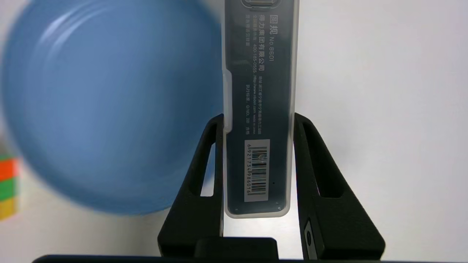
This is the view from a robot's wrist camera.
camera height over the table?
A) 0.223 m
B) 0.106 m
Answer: A
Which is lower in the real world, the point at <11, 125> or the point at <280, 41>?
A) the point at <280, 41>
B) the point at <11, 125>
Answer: B
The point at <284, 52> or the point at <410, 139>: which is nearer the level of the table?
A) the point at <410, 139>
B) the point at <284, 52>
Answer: A
